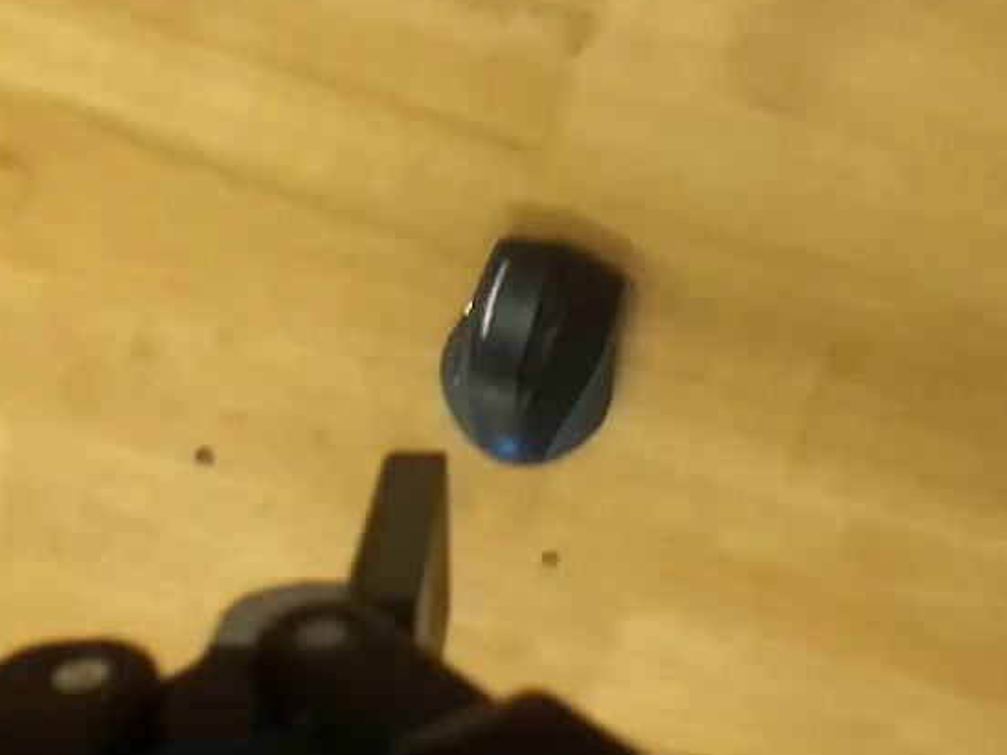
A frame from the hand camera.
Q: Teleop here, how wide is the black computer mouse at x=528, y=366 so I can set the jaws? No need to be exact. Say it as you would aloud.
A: sixty-four millimetres
